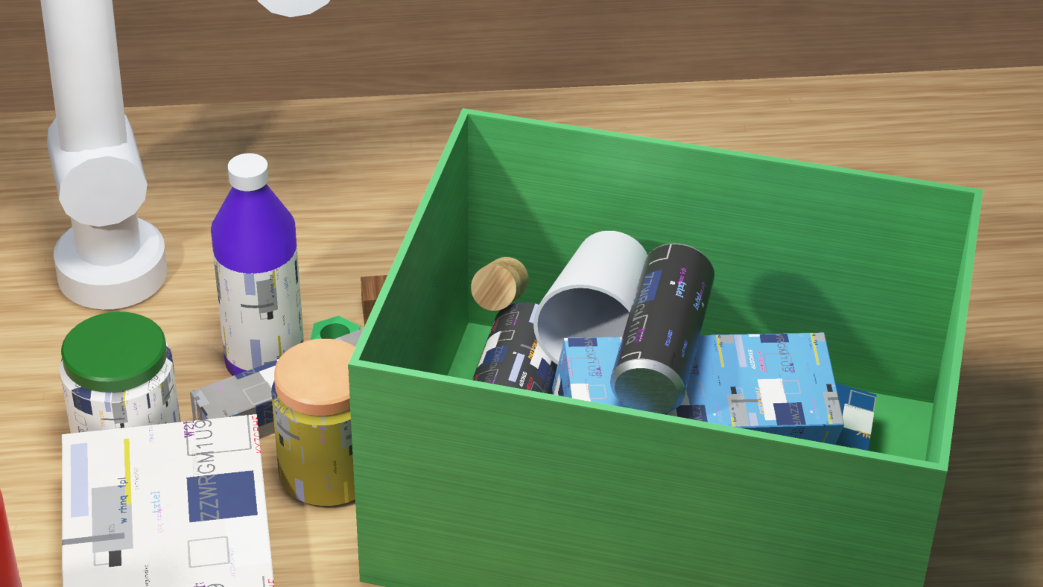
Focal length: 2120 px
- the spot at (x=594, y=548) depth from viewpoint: 1.5 m
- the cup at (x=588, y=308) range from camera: 1.6 m
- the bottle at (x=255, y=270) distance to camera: 1.6 m
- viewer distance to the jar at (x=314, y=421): 1.6 m
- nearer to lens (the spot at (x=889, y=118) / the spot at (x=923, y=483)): the spot at (x=923, y=483)
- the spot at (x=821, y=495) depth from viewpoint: 1.4 m
